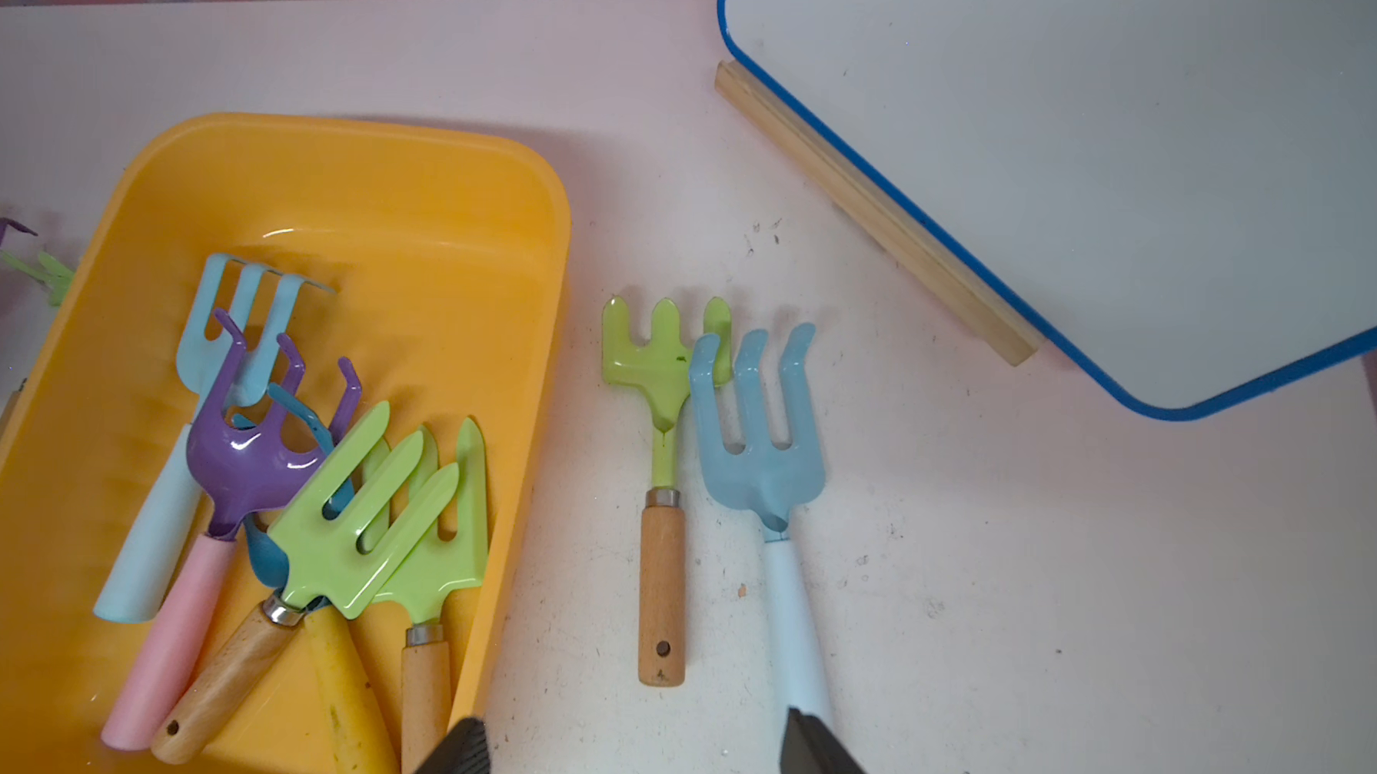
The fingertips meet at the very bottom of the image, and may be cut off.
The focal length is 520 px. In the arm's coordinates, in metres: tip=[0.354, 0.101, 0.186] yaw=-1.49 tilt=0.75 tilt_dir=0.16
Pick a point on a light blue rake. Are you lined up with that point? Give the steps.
Light blue rake: pixel (760, 453)
Spot straight below the gripper: (667, 664)
Offset right in the image ≈ 0.048 m
Offset up in the image ≈ 0.097 m
Image right, in the arm's axes = (cos(yaw), sin(yaw)) = (cos(-1.49), sin(-1.49)) = (0.081, -0.997)
Image up, in the arm's axes = (-sin(yaw), cos(yaw)) = (0.997, 0.081)
Move = offset right × image right + offset up × image up = 0.048 × (0.081, -0.997) + 0.097 × (0.997, 0.081) = (0.101, -0.040) m
Goal = tip + move = (0.354, 0.101) + (0.101, -0.040) = (0.455, 0.061) m
Distance to move = √(0.101² + (-0.040)²) = 0.109 m
Lined up (within 0.02 m)? 0.109 ≥ 0.02, so no
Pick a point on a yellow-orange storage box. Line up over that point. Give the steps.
Yellow-orange storage box: pixel (328, 130)
Spot straight below the gripper: (667, 664)
Offset right in the image ≈ -0.178 m
Offset up in the image ≈ 0.247 m
Image right, in the arm's axes = (cos(yaw), sin(yaw)) = (cos(-1.49), sin(-1.49)) = (0.081, -0.997)
Image up, in the arm's axes = (-sin(yaw), cos(yaw)) = (0.997, 0.081)
Move = offset right × image right + offset up × image up = -0.178 × (0.081, -0.997) + 0.247 × (0.997, 0.081) = (0.232, 0.197) m
Goal = tip + move = (0.354, 0.101) + (0.232, 0.197) = (0.586, 0.298) m
Distance to move = √(0.232² + 0.197²) = 0.304 m
Already lined up (within 0.02 m)? 0.304 ≥ 0.02, so no
